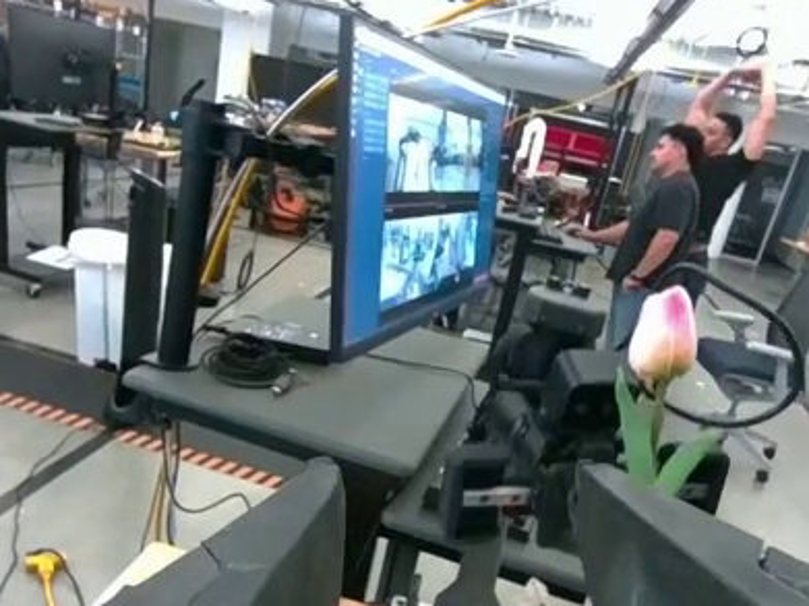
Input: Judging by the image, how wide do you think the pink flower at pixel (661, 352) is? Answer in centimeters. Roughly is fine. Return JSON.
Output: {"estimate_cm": 3}
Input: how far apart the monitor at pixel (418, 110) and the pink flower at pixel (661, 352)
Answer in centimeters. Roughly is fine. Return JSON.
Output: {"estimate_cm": 76}
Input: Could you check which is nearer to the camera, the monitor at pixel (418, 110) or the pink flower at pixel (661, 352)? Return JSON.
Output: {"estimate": "pink flower"}
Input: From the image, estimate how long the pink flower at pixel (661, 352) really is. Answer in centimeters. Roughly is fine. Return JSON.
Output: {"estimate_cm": 5}
